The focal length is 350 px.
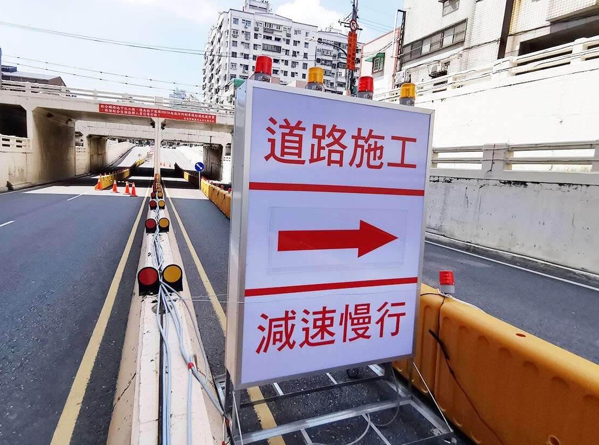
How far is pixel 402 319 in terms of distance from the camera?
297cm

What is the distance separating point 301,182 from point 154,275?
6.95 ft

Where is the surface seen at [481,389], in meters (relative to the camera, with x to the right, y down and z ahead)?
(1.40, 1.28, 2.73)

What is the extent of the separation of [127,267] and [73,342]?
293 cm

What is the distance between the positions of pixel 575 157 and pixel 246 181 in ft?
28.3

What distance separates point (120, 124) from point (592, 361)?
4517 centimetres

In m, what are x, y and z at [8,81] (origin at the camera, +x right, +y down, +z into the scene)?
(-20.07, -9.72, 23.01)

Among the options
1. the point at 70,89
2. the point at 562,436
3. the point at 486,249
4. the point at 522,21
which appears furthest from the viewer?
the point at 70,89

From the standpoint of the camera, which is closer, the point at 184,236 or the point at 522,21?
the point at 184,236

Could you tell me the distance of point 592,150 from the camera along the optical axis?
1232 cm

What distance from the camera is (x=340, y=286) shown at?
2.67 m

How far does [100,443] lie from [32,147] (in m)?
26.6

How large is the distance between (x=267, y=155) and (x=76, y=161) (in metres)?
41.0

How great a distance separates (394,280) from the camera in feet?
9.47

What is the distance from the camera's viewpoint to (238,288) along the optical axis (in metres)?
2.31

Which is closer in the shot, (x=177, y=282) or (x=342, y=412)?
(x=342, y=412)

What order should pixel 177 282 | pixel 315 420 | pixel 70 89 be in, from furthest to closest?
pixel 70 89 > pixel 177 282 > pixel 315 420

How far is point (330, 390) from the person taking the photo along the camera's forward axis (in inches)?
133

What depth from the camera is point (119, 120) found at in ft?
101

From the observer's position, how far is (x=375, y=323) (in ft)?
9.38

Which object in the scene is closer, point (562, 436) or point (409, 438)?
point (562, 436)

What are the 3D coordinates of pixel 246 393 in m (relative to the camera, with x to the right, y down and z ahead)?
(-0.51, 1.64, 3.34)

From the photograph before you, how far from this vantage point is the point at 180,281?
3.67 meters
